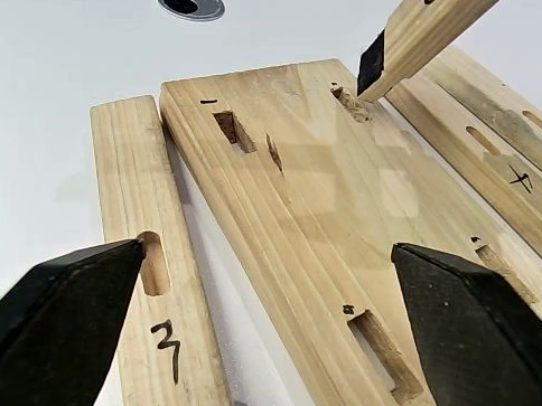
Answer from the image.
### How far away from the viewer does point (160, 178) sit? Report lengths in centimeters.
about 16.8cm

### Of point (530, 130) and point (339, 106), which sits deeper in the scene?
point (530, 130)

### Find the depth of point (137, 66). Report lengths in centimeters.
about 25.6cm

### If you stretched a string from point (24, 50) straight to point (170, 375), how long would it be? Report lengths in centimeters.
about 24.7cm

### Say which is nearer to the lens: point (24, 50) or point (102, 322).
point (102, 322)

